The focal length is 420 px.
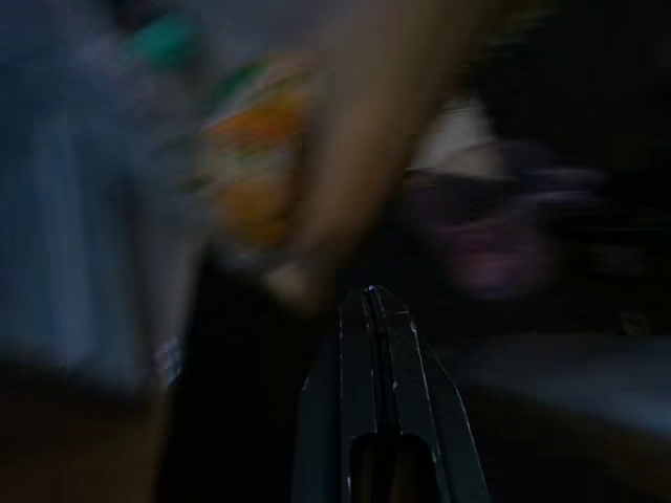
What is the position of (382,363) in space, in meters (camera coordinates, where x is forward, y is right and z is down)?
(0.081, 0.009, 0.021)

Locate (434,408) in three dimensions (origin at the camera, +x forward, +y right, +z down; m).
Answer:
(0.072, 0.017, 0.026)

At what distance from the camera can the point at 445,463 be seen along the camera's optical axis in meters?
0.07

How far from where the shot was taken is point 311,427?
72mm

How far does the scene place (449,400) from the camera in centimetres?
7.4

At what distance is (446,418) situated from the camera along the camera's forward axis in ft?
0.23

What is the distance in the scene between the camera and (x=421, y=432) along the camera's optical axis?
0.220 feet

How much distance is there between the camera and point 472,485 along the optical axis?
0.212 feet

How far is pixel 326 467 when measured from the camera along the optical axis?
0.07 meters

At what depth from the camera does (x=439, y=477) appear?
0.06 metres

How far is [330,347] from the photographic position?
0.09 m
